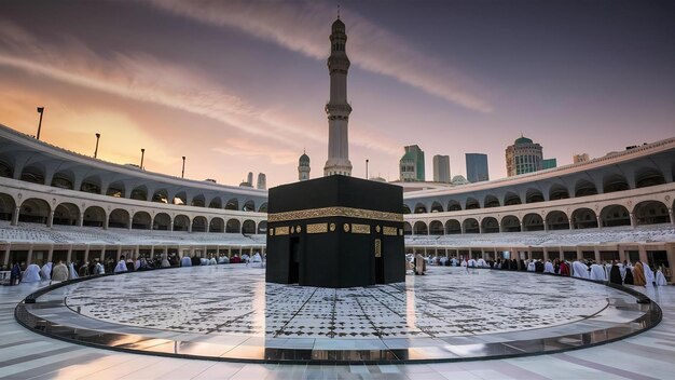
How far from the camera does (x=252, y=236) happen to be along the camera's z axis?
4150 cm

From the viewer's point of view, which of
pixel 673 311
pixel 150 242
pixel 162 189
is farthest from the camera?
pixel 162 189

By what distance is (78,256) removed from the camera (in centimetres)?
2561

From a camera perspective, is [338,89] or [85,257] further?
[338,89]

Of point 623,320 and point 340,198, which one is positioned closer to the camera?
point 623,320

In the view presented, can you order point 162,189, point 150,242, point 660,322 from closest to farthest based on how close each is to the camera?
1. point 660,322
2. point 150,242
3. point 162,189

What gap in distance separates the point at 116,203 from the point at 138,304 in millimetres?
27549

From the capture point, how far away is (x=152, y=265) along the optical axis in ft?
70.1

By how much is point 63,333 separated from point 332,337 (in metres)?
3.80

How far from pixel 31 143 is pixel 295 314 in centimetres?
2542

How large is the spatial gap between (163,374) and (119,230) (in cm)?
3259

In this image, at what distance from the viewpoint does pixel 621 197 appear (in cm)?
2664

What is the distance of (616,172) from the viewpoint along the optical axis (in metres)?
27.5

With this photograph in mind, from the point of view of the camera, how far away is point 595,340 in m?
4.39

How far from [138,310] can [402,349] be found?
5521 mm

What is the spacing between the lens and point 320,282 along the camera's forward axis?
11.3 metres

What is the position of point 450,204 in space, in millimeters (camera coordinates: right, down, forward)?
(14728, 1903, 44094)

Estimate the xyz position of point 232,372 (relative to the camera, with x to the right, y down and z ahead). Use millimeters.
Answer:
(-1054, 1833, 3383)

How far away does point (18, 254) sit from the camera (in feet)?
71.5

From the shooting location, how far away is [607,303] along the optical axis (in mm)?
7703

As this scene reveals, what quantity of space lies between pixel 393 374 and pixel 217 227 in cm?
4428

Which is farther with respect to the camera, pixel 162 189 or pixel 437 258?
pixel 162 189

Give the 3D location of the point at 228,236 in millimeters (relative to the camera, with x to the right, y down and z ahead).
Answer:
(-12500, 5357, 38531)
